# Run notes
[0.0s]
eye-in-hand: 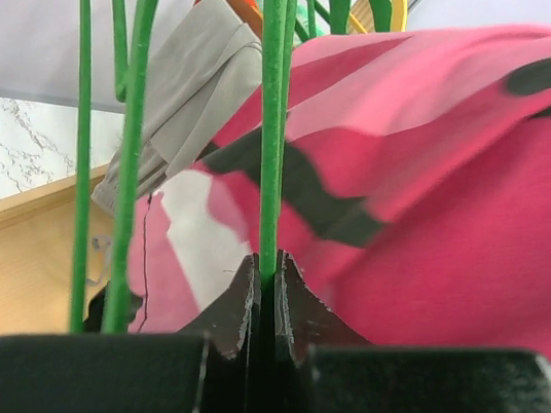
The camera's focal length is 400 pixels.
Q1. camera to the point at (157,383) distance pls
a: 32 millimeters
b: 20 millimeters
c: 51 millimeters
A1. a

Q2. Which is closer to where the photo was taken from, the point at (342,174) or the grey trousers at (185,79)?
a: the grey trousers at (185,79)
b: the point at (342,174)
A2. b

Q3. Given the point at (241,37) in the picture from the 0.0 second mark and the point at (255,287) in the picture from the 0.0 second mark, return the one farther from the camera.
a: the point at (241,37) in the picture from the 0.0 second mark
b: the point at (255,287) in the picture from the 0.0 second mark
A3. a

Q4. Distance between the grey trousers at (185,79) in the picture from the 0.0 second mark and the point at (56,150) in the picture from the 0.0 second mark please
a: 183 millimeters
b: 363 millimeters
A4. b

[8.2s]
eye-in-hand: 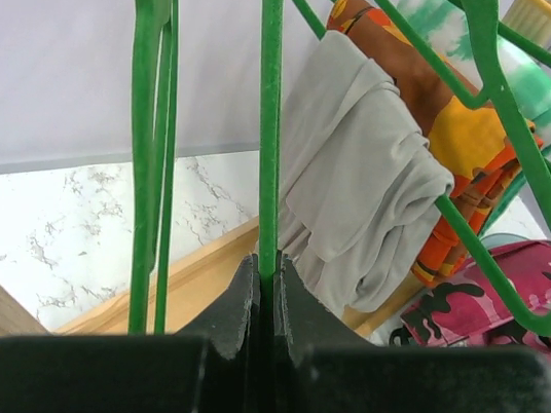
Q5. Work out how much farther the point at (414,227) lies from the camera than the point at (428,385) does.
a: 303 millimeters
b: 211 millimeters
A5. a

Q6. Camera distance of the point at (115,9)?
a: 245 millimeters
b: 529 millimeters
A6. b

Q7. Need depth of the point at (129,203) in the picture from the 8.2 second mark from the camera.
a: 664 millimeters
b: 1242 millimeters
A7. a

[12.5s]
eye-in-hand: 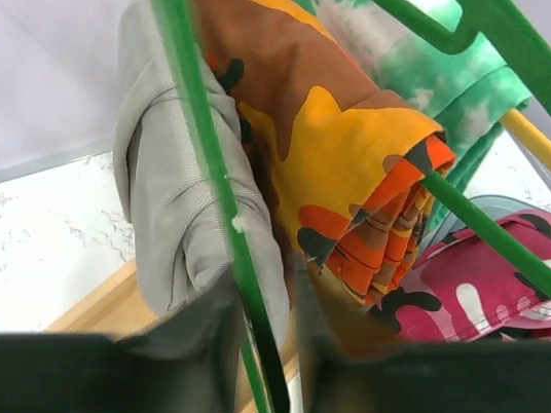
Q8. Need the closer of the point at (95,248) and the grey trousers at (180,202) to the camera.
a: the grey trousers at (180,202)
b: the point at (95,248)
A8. a

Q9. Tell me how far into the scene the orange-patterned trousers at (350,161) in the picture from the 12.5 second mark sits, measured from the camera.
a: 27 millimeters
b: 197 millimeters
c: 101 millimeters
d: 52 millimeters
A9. b

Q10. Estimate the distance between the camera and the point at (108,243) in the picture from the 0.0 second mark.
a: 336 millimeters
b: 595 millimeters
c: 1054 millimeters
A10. b

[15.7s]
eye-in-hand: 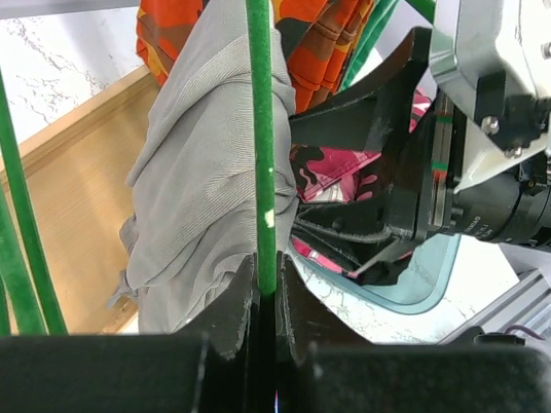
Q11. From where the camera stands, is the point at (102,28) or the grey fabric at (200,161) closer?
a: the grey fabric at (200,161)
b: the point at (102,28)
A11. a

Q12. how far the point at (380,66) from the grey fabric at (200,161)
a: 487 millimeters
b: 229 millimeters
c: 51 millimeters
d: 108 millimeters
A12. d

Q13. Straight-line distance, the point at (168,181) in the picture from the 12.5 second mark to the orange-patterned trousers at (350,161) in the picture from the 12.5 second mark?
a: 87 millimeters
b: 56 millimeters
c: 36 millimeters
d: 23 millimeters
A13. a

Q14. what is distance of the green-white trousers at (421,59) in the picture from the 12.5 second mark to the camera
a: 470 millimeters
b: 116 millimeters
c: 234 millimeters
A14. c

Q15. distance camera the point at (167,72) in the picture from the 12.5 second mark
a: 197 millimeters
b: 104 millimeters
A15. a

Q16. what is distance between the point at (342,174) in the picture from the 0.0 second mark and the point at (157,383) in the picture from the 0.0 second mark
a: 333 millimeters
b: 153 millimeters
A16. b

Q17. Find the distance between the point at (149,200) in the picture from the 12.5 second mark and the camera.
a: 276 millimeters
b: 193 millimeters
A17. b

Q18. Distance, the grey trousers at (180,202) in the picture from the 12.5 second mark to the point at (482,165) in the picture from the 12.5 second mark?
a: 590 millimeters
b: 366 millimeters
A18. a

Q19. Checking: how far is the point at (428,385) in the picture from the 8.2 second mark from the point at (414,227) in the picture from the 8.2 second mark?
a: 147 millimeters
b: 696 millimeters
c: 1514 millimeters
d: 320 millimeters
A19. d

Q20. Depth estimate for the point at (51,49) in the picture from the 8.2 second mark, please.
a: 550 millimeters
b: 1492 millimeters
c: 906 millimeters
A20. a

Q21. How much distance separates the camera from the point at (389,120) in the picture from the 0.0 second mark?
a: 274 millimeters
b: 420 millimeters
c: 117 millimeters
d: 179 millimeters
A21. d

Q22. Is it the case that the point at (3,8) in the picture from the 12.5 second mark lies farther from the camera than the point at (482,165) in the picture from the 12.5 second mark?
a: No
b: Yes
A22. a

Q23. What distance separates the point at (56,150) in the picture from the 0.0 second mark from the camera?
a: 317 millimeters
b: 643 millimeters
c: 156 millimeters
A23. b

